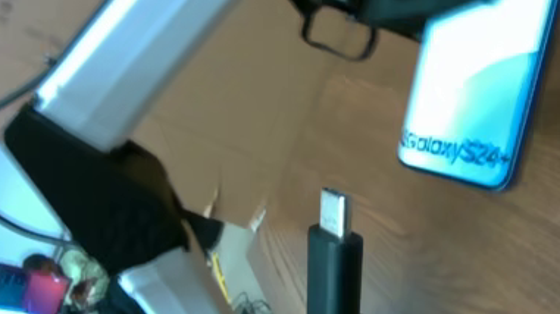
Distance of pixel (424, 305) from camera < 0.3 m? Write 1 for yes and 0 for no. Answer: 0
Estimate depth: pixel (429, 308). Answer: Pixel (429, 308) sits about 0.492 m away.
